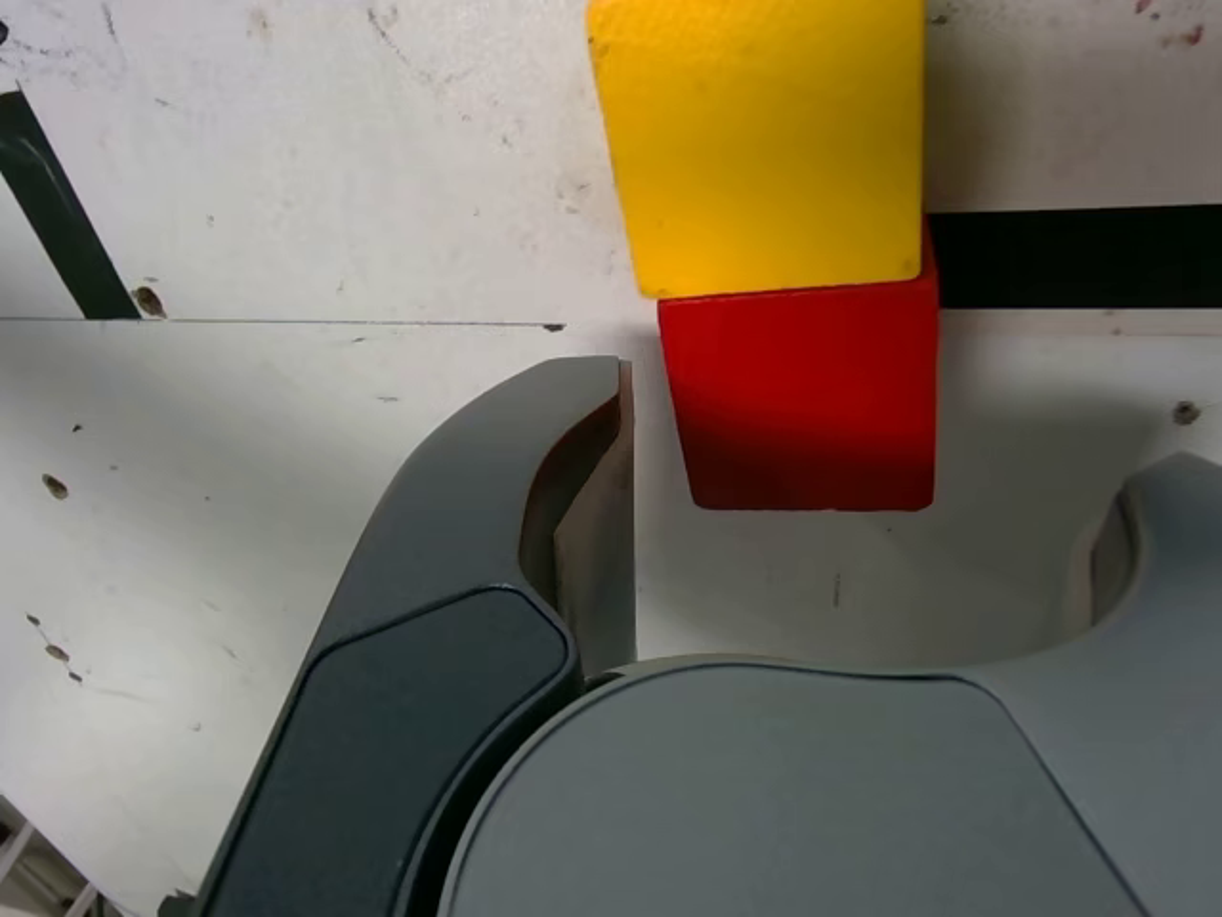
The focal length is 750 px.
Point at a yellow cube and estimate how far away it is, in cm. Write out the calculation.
Location: (760, 119)
Endpoints: (610, 149), (921, 149)
Span in the image = 921 − 610 = 311 px
Physical span ≈ 4.1 cm
Distance from the camera = focal length × physical span ÷ span in the image = 750 × 4.1 ÷ 311 = 9.9 cm
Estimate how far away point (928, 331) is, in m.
0.107
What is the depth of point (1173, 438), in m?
0.146
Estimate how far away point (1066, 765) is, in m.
0.054
